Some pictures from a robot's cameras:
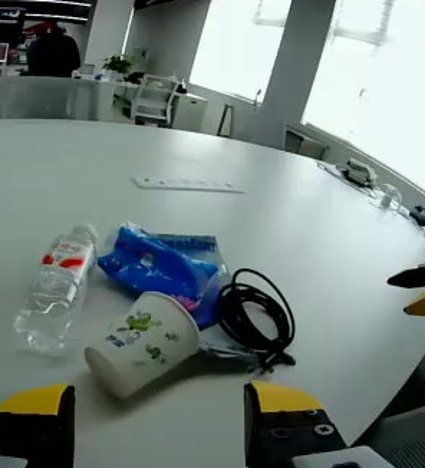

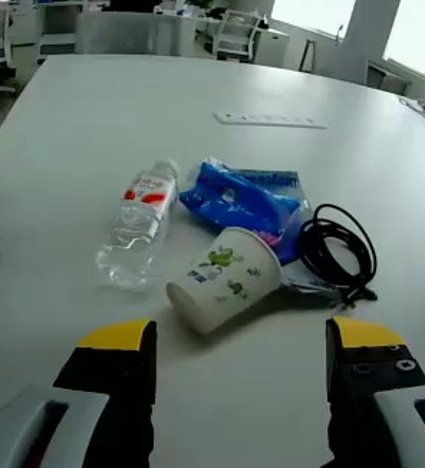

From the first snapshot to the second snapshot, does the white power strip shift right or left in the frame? right
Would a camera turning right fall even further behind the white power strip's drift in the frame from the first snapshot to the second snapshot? no
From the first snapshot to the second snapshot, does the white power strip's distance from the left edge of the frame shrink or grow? grow
